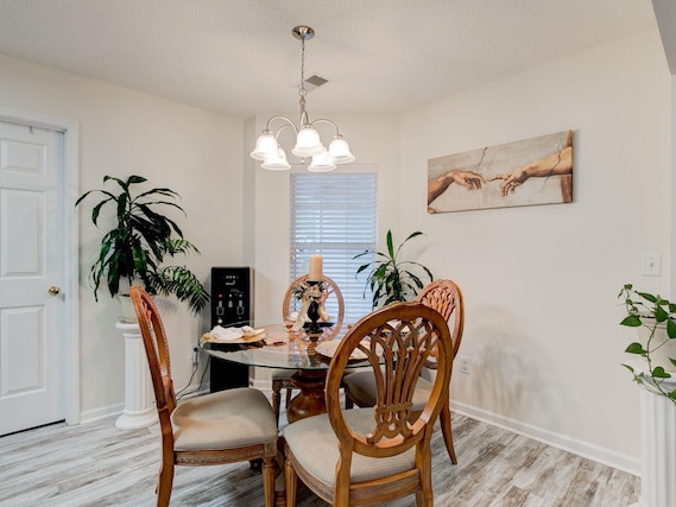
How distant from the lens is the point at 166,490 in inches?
63.2

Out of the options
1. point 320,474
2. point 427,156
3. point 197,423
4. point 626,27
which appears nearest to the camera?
point 320,474

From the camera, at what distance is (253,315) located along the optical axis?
3551 mm

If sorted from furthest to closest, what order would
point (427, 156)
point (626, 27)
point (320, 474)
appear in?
point (427, 156) > point (626, 27) > point (320, 474)

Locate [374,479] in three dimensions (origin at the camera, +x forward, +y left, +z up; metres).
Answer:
(1.38, -0.13, -0.78)

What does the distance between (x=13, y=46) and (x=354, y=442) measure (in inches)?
117

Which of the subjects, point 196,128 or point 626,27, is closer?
point 626,27

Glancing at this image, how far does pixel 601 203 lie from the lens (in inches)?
90.9

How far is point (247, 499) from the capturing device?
1.91 metres

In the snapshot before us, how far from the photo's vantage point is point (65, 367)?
282 cm

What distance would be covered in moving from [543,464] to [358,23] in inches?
105

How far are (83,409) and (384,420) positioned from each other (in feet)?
8.28

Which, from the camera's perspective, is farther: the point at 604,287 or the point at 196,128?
the point at 196,128

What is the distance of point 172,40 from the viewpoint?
7.65ft

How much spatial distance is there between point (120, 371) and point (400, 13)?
3056 mm

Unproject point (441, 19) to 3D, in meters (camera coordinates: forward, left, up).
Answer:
(2.08, -0.54, 1.23)

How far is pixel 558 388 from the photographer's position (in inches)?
97.7

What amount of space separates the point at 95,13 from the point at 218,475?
251 cm

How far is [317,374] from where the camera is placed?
210cm

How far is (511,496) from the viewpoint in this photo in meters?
1.94

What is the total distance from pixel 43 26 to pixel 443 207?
2.75 m

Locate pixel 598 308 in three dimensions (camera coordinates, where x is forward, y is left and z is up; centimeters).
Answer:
(233, -154, -32)

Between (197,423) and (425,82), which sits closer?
(197,423)
